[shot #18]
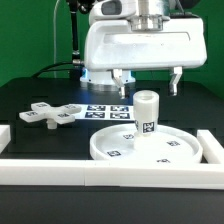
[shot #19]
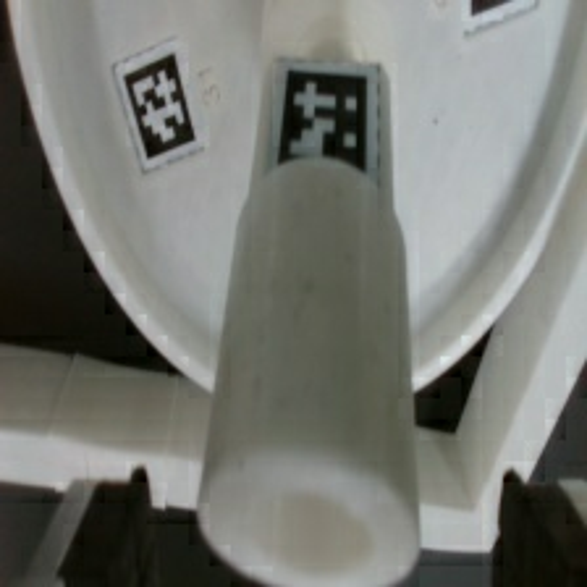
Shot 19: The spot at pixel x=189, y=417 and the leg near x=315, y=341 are 13.7 cm apart.
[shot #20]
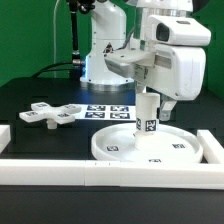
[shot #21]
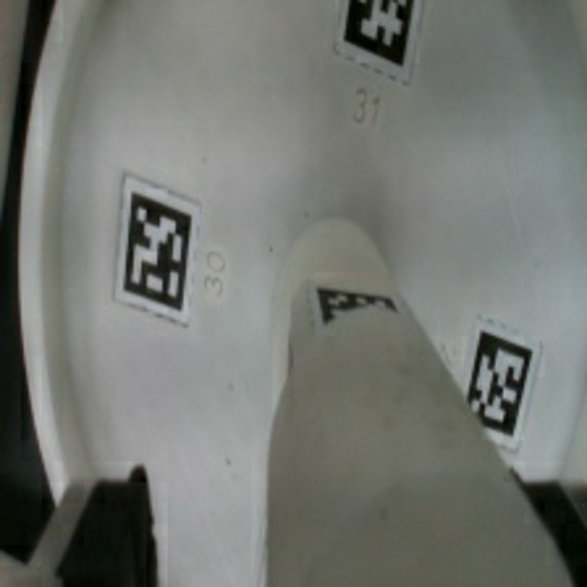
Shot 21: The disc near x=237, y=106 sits 13.5 cm from the camera.
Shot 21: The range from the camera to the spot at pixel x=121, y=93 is 13.3 cm.
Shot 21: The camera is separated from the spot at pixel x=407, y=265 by 14.3 cm.
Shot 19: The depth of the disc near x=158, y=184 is 16.1 cm.
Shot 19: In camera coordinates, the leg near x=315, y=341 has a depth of 7.0 cm.
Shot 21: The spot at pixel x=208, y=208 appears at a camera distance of 14.0 cm.
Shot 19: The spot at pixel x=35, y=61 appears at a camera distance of 13.1 cm.
